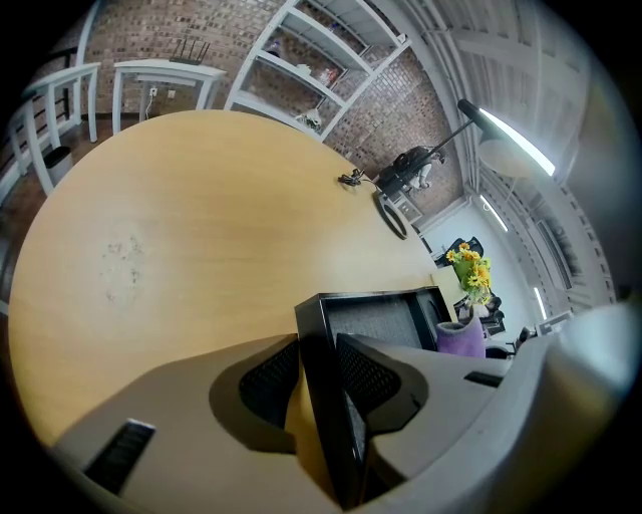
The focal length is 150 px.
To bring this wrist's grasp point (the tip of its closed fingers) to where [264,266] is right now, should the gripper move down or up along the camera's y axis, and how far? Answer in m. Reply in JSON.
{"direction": "up", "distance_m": 0.043}

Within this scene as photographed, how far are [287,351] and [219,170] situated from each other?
212 millimetres

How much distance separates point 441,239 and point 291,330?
17.767 ft

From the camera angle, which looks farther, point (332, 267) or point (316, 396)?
point (332, 267)

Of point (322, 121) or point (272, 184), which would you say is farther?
point (322, 121)

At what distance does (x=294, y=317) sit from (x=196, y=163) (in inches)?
8.36

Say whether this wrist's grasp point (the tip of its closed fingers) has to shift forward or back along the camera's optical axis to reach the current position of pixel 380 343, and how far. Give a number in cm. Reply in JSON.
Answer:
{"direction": "back", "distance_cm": 2.9}

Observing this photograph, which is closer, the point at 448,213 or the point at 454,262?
the point at 454,262

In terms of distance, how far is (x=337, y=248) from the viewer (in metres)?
0.206

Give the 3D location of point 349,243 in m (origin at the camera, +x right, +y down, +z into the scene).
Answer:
(0.044, -0.018, 0.233)

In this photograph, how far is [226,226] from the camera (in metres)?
0.125

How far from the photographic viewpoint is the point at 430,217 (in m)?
4.374

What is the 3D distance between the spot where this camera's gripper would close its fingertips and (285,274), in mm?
60

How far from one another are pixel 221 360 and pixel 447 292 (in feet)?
1.766

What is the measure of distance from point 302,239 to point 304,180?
5.74 inches

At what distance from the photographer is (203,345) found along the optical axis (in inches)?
2.84

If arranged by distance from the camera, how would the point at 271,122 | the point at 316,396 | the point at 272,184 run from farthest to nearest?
the point at 271,122
the point at 272,184
the point at 316,396

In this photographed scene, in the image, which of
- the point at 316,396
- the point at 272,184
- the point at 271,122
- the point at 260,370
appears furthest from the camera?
the point at 271,122

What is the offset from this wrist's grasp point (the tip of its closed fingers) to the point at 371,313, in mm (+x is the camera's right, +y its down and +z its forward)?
(46, 10, 42)

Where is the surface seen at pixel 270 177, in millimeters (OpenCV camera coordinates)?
(-76, -116, 205)

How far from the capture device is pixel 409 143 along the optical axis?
6.967 feet

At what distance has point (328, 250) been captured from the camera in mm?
192

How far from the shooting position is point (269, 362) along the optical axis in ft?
0.231

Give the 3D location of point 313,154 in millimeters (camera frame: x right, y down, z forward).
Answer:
(-23, -285, 382)

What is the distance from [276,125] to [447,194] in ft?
17.570

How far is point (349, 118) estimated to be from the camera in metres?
1.655

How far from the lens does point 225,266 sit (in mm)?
107
